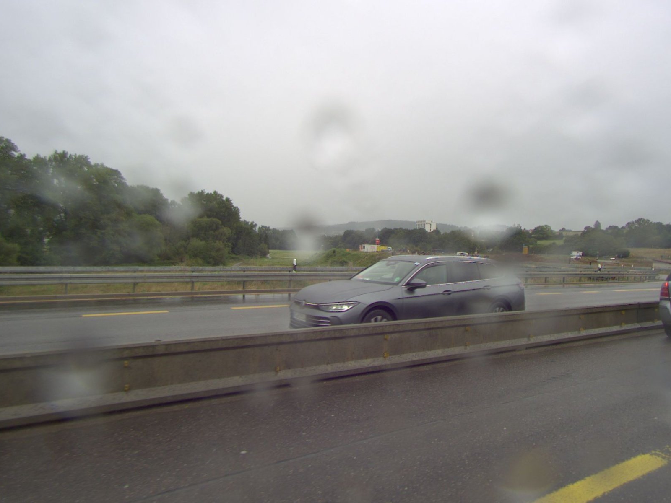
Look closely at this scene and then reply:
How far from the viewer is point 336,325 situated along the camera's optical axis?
22.5ft

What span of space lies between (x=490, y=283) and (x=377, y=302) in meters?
2.54

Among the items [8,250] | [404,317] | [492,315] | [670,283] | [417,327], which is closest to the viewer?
[417,327]

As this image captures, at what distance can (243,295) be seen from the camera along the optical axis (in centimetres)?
1639

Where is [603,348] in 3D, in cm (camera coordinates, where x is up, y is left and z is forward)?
(-156, -451, 695)

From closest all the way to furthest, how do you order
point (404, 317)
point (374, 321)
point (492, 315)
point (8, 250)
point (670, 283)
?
point (374, 321) → point (492, 315) → point (404, 317) → point (670, 283) → point (8, 250)

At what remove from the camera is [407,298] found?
21.8ft

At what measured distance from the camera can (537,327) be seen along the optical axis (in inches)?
275

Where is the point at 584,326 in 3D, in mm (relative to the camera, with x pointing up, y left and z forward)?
(-1346, -4675, 7745)

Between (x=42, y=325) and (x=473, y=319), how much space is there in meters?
13.1

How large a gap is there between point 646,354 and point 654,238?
203cm

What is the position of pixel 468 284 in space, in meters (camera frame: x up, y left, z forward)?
(-0.48, -2.02, 6.27)

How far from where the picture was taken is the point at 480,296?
20.6 feet

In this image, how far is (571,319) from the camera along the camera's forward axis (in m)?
7.58

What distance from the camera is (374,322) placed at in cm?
525

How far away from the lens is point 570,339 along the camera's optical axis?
292 inches

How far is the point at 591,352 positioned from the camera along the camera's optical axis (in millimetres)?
8671

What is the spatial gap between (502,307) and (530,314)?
877 millimetres

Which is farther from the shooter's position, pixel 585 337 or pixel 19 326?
pixel 19 326

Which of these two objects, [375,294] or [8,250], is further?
[8,250]

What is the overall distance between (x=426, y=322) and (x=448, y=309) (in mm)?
1476

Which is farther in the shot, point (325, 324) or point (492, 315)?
point (325, 324)

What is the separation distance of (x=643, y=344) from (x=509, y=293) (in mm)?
2366
